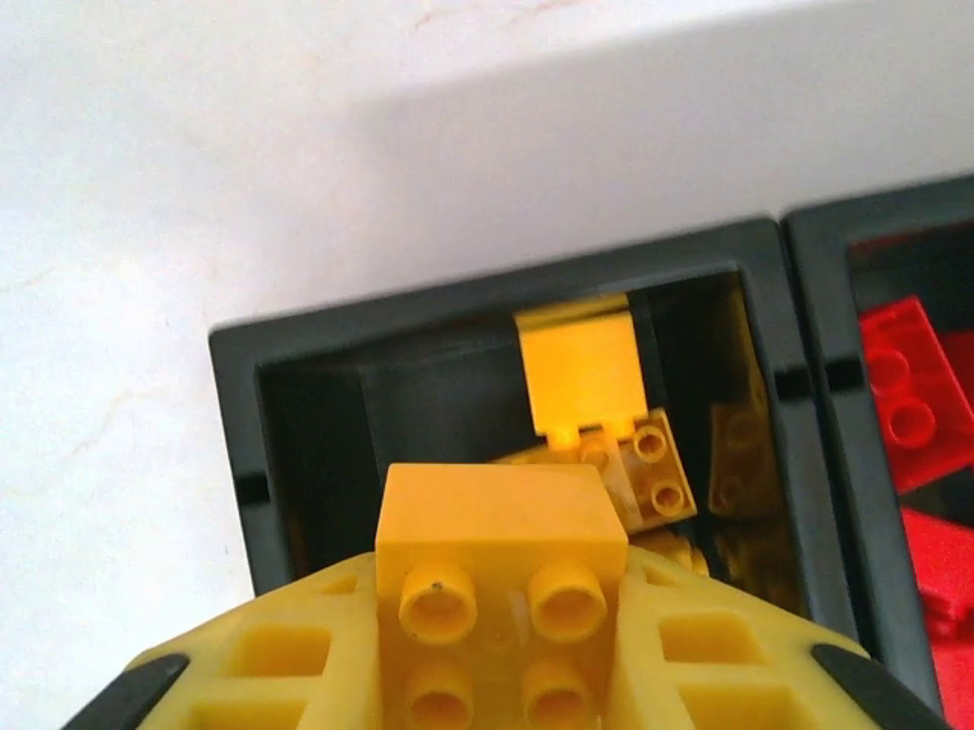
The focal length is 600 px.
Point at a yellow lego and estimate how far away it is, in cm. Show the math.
Location: (502, 558)
Opposite edges: (378, 596), (615, 596)
Span in pixels = 615 - 378 = 237 px
Actual span: about 3.0 cm
Distance = focal length * actual span / span in pixels = 600 * 3.0 / 237 = 7.6 cm
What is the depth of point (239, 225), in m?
0.205
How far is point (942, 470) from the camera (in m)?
0.168
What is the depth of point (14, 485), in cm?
20.8
